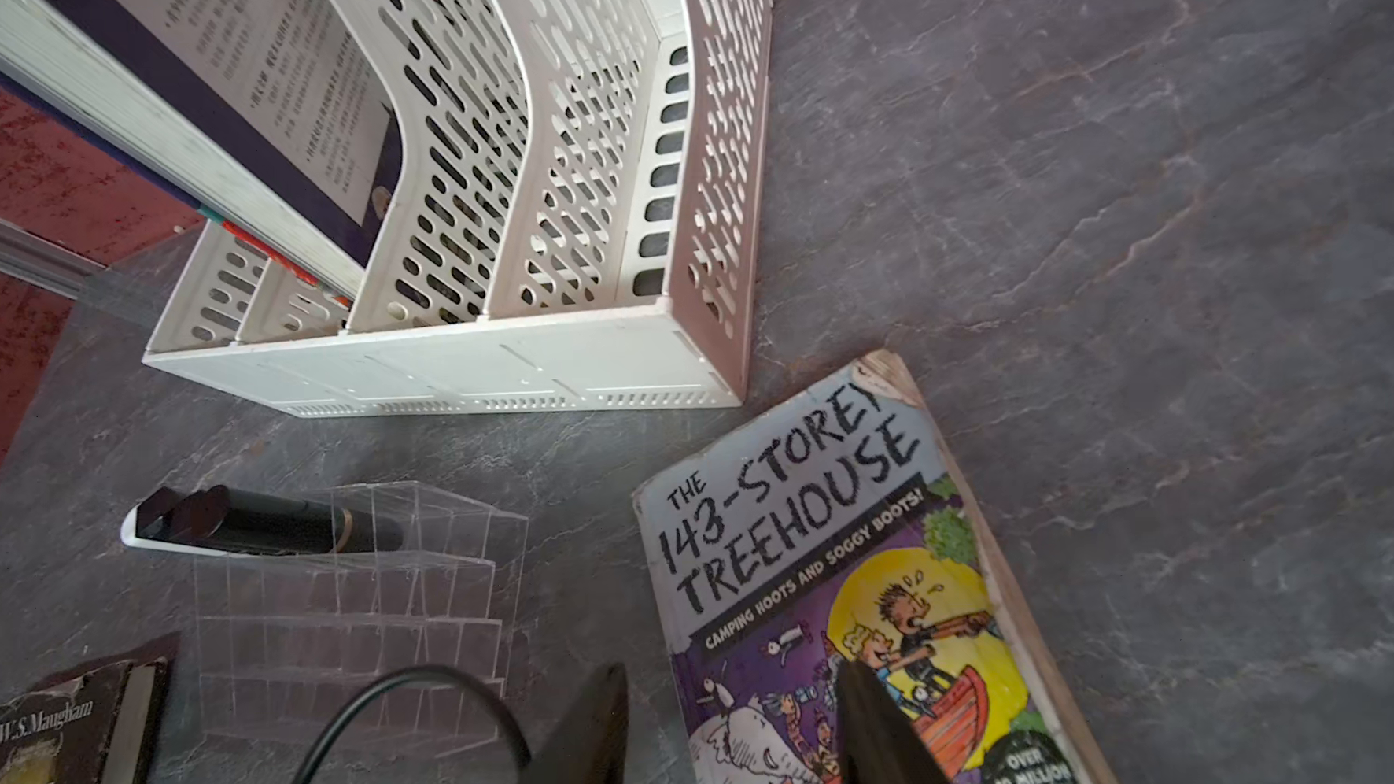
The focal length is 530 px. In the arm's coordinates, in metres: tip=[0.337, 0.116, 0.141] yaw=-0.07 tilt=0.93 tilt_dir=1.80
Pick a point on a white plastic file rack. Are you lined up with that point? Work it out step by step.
White plastic file rack: at (572, 74)
Where the gripper would land if it went straight down: (847, 667)
Error right in the picture ≈ -0.102 m
Error up in the picture ≈ 0.251 m
Picture right, in the arm's axes = (cos(yaw), sin(yaw)) = (cos(-0.07), sin(-0.07)) = (0.998, -0.070)
Picture up, in the arm's axes = (-sin(yaw), cos(yaw)) = (0.070, 0.998)
Move = error right × picture right + error up × picture up = -0.102 × (0.998, -0.070) + 0.251 × (0.070, 0.998) = (-0.084, 0.258) m
New position = tip + move = (0.337, 0.116) + (-0.084, 0.258) = (0.253, 0.374) m
Length of the move = √((-0.084)² + 0.258²) = 0.271 m
Lined up (within 0.02 m)? 0.271 ≥ 0.02, so no
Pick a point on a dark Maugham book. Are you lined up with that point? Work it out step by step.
Dark Maugham book: at (178, 38)
Where the gripper would land if it went straight down: (847, 667)
Error right in the picture ≈ -0.179 m
Error up in the picture ≈ 0.182 m
Picture right, in the arm's axes = (cos(yaw), sin(yaw)) = (cos(-0.07), sin(-0.07)) = (0.998, -0.070)
Picture up, in the arm's axes = (-sin(yaw), cos(yaw)) = (0.070, 0.998)
Move = error right × picture right + error up × picture up = -0.179 × (0.998, -0.070) + 0.182 × (0.070, 0.998) = (-0.166, 0.194) m
New position = tip + move = (0.337, 0.116) + (-0.166, 0.194) = (0.171, 0.310) m
Length of the move = √((-0.166)² + 0.194²) = 0.255 m
Lined up (within 0.02 m)? 0.255 ≥ 0.02, so no
